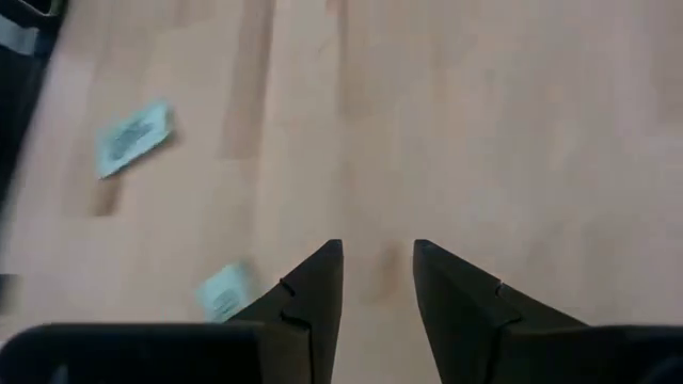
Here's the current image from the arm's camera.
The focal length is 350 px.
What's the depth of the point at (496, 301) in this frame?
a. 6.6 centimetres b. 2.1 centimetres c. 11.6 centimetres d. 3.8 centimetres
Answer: a
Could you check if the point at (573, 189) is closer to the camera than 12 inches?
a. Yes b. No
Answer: a
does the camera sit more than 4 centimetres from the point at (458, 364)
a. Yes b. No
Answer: a
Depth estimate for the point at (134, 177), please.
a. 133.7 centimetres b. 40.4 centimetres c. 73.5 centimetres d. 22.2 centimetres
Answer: d
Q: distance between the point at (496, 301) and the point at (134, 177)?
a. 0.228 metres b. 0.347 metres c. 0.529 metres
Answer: a
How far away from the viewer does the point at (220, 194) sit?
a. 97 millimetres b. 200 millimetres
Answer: b
